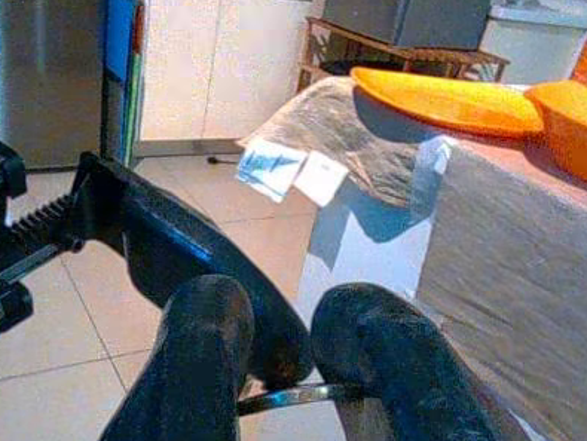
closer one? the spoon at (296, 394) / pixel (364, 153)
The spoon at (296, 394).

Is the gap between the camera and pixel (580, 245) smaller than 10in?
No.

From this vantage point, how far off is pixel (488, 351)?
602mm.

